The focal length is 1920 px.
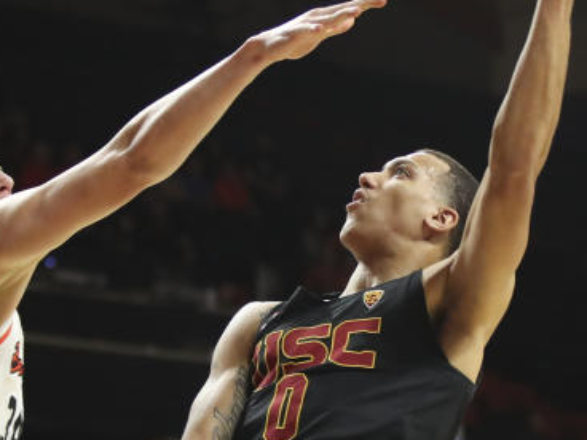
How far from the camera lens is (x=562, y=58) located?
3829 millimetres

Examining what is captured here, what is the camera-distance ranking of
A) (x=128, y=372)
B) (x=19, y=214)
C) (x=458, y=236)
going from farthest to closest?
(x=128, y=372) > (x=458, y=236) > (x=19, y=214)

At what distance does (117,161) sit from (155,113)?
12 centimetres

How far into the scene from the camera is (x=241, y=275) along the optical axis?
16662 millimetres

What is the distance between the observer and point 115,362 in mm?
13088

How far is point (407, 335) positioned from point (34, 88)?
15049mm

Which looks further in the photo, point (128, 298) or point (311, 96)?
point (311, 96)

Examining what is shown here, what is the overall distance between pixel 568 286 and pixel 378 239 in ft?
51.4

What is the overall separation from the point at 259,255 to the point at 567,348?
11.7 ft

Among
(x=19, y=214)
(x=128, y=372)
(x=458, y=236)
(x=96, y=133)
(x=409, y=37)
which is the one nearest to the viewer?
(x=19, y=214)

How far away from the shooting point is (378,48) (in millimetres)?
22490

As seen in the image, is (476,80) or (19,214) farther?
(476,80)

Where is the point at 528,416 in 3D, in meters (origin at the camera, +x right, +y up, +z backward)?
(1.98, -1.67, -16.54)

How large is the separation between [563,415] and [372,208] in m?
13.9

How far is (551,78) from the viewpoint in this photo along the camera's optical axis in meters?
3.79

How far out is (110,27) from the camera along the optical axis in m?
20.1

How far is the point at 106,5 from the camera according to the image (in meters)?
20.4

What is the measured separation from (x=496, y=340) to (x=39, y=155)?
15.2 feet

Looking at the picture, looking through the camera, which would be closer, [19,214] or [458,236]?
[19,214]

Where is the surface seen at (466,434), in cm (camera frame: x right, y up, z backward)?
(136, -169, -1535)

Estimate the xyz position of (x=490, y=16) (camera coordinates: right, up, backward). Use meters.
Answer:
(2.27, 2.35, -22.38)

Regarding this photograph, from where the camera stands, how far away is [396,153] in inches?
800

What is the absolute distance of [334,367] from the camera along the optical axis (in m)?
3.96
